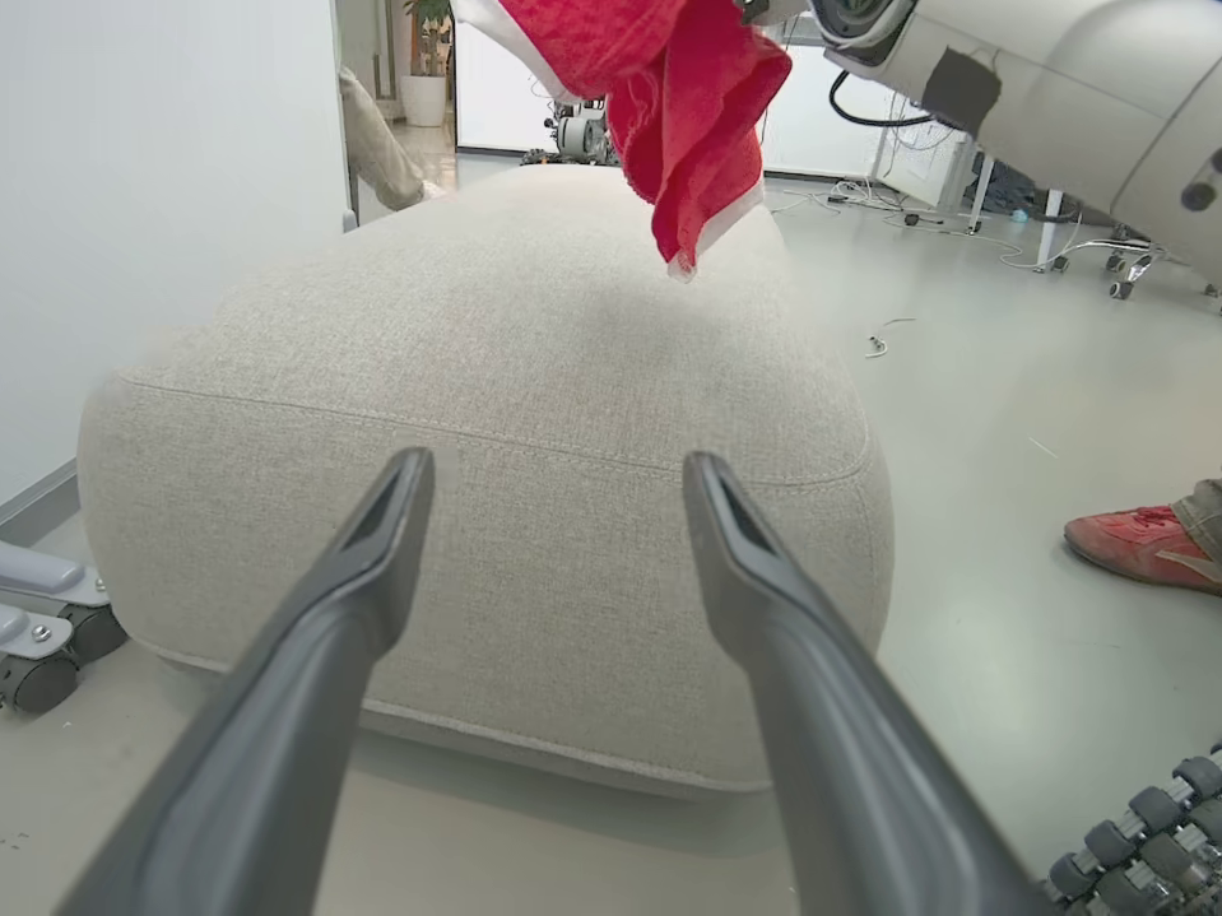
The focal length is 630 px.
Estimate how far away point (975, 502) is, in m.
0.919
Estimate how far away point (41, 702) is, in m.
0.532
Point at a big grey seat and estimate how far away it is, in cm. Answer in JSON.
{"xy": [484, 334], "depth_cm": 41.8}
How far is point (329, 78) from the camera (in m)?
1.202
